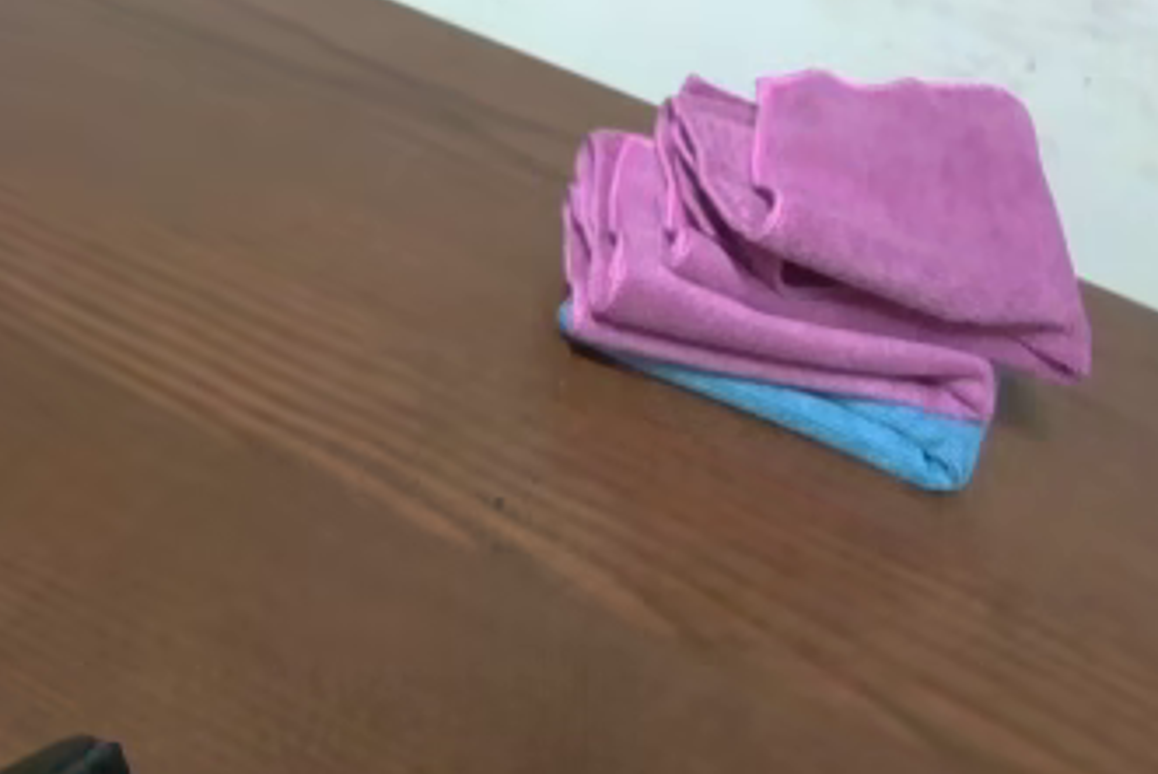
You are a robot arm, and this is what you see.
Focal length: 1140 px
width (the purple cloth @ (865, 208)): 14 centimetres
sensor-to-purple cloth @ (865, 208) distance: 38 centimetres
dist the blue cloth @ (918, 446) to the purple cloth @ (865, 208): 9 centimetres
